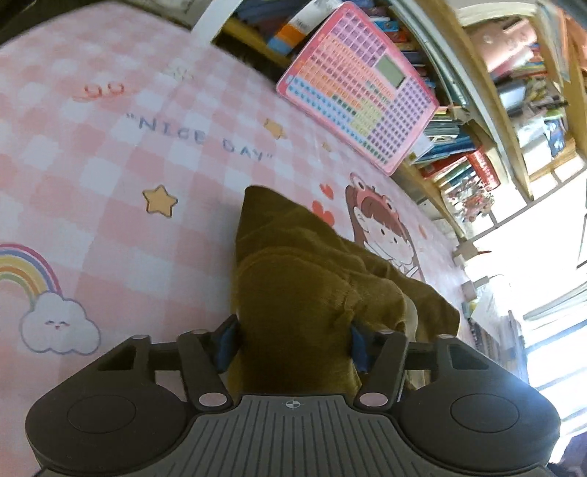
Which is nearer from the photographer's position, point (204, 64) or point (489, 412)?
point (489, 412)

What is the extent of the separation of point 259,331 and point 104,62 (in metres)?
0.287

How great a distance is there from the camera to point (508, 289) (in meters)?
0.570

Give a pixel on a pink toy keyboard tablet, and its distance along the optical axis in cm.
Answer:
(360,95), 41.6 cm

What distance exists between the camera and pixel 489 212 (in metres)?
0.734

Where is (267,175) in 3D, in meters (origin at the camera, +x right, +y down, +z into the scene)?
(-0.026, -0.076, 0.259)

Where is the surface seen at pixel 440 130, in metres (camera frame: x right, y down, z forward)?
(0.356, -0.299, 0.551)

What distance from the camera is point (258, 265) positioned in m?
0.135

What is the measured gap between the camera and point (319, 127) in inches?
16.41

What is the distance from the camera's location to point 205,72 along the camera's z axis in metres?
0.276

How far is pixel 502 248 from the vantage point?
2.267ft

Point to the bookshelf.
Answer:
(495, 121)

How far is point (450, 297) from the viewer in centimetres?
51.1

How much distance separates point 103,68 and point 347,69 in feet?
1.205

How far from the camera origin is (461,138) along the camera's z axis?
575 millimetres

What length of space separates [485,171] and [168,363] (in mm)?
900

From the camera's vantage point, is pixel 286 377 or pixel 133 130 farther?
pixel 133 130

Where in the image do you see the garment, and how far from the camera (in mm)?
[294, 294], 127 mm

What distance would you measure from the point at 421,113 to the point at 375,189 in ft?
0.727

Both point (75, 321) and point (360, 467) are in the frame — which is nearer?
point (360, 467)
